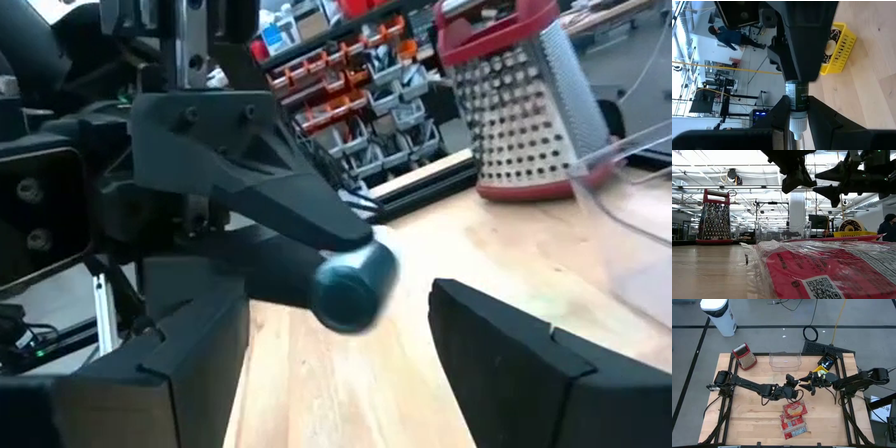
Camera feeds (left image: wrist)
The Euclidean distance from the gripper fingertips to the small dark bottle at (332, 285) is 7 millimeters.
